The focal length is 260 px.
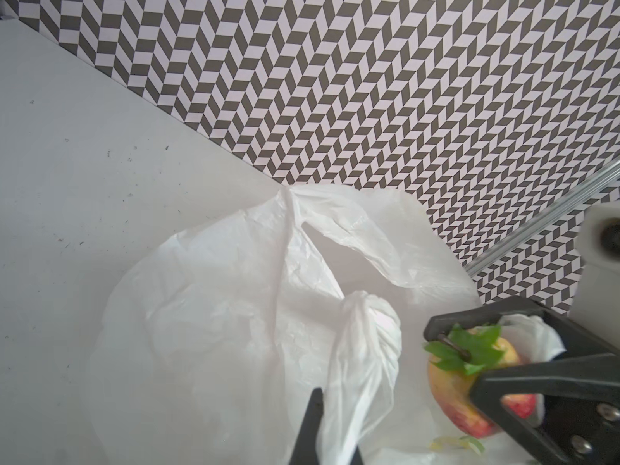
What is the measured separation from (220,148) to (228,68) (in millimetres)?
133

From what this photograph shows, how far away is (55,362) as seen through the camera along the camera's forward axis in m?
0.197

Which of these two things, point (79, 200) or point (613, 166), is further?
point (613, 166)

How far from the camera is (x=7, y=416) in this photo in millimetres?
167

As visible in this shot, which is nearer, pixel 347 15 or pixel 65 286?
pixel 65 286

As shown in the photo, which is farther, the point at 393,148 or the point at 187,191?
the point at 393,148

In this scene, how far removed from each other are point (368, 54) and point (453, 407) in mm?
536

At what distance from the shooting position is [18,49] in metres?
0.389

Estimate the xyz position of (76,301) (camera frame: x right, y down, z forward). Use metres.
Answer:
(-0.206, 0.058, 0.230)

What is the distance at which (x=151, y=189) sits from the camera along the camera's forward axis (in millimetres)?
366

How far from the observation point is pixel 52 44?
1.445 feet

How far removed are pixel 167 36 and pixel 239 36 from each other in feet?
0.393

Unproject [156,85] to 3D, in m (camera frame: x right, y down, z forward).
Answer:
(-0.280, -0.251, 0.501)

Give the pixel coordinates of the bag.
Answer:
(364, 346)

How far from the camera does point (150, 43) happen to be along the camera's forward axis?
0.469 metres

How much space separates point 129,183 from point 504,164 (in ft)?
2.605

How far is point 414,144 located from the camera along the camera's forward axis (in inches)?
23.97

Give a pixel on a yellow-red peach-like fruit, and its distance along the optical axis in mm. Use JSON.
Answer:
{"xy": [449, 386], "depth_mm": 142}

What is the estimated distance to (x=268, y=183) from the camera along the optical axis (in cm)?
56.6
